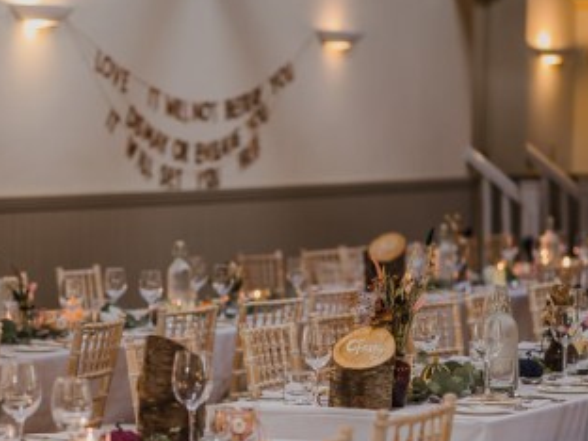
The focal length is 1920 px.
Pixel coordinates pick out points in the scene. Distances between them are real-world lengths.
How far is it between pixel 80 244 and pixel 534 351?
5.14 metres

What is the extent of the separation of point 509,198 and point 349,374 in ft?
36.9

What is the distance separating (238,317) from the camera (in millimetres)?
8435

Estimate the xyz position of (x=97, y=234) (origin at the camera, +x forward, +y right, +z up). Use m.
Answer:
(11.92, -1.23, -0.09)

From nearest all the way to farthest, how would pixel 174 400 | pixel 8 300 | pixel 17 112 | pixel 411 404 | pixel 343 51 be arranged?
1. pixel 174 400
2. pixel 411 404
3. pixel 8 300
4. pixel 17 112
5. pixel 343 51

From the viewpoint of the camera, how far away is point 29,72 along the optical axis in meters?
11.3

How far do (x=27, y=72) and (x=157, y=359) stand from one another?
643 centimetres

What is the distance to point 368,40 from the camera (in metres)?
15.2

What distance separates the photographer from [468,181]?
16790 millimetres

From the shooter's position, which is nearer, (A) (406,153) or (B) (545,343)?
(B) (545,343)

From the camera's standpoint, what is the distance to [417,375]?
626 cm

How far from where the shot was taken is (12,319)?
26.5ft

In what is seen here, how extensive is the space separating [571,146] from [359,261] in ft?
24.2

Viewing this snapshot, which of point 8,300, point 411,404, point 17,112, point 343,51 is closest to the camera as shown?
point 411,404

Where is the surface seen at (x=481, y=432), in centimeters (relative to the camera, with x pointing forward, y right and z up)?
(555, 54, -61)

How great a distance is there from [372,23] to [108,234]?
4.00 meters

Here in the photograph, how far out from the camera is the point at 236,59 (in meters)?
13.5

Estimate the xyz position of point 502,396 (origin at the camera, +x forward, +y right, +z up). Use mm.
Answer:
(6084, 657, -556)

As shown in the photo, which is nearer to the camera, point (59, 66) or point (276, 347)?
point (276, 347)

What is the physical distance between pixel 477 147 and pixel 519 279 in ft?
22.2

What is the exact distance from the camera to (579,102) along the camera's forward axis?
63.7 ft

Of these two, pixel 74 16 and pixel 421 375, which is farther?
pixel 74 16

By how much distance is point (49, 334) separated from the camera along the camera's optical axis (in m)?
7.98
